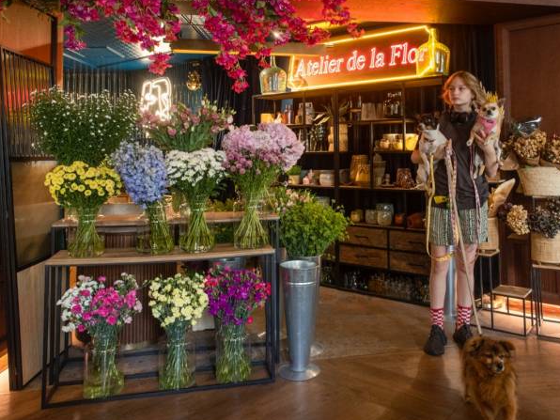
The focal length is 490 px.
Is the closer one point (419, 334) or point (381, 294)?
point (419, 334)

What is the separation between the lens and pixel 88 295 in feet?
8.86

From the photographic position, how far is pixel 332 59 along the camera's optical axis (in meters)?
5.27

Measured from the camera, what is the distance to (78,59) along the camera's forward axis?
7.99m

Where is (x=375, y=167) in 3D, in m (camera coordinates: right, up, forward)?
(0.98, 0.44, 5.06)

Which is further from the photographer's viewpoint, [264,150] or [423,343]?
[423,343]

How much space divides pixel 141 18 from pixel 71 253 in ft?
4.46

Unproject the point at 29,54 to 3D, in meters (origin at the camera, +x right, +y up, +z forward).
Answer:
(-1.72, 1.06, 3.43)

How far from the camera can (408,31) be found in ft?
15.6

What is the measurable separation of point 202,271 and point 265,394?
1249 millimetres

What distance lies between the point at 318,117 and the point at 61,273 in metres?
3.45

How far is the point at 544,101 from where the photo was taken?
4073 millimetres

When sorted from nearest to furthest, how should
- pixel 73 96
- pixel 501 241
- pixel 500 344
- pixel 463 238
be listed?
pixel 500 344 < pixel 73 96 < pixel 463 238 < pixel 501 241

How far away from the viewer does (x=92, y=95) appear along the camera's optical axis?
9.18ft

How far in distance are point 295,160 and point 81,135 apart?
1.20 m

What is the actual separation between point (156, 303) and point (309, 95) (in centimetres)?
337

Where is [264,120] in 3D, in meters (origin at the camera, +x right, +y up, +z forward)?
(-0.19, 1.08, 5.96)

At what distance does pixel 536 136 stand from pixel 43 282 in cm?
364

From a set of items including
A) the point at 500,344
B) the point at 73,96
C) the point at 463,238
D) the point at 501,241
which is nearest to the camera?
the point at 500,344

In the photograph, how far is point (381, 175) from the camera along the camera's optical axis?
5.03 m

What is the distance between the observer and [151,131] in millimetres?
2840

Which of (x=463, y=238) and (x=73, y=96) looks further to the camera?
(x=463, y=238)

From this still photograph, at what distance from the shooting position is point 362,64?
16.5 feet
